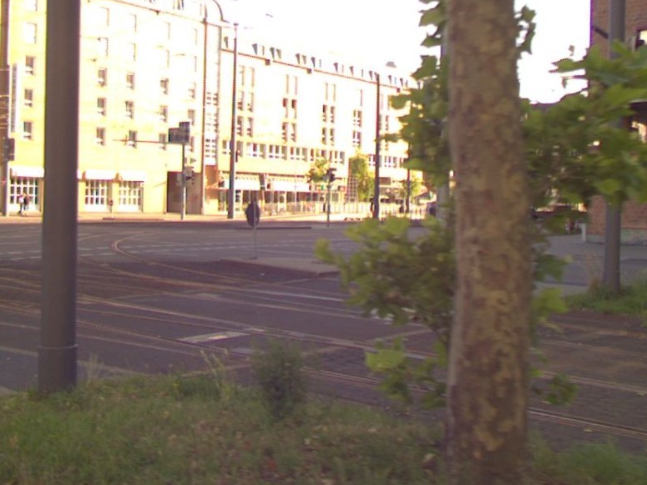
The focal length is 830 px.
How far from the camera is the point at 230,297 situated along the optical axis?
12952mm

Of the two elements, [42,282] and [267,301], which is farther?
[42,282]

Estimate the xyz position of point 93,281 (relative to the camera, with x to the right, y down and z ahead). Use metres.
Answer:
(-4.12, 0.67, 14.80)

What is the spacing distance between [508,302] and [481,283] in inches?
92.7

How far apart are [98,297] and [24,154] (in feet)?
204

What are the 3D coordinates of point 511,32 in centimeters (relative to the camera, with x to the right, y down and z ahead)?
(73, -80, 323)

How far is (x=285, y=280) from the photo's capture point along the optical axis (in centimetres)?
1575

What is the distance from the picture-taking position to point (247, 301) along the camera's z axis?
12582 mm

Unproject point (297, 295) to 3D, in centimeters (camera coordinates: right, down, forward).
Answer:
(-44, 80, 1354)

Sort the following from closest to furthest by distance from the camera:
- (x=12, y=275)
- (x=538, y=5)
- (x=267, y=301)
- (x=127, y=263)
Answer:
1. (x=538, y=5)
2. (x=267, y=301)
3. (x=12, y=275)
4. (x=127, y=263)

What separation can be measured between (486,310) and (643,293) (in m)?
2.90

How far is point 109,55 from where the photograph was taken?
76.6 metres

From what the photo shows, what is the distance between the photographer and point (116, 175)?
7800 centimetres

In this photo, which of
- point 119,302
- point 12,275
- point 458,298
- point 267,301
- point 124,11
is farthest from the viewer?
point 124,11

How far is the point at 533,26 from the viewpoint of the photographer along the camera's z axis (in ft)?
10.6

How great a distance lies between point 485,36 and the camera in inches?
154

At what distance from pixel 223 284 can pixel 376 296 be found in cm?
296

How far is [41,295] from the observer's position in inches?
492

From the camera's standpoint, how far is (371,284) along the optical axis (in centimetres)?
1528

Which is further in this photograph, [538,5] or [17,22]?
[17,22]

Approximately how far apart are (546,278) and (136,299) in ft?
28.5

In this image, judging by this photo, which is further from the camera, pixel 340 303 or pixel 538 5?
pixel 340 303

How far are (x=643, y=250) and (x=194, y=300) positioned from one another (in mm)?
23368
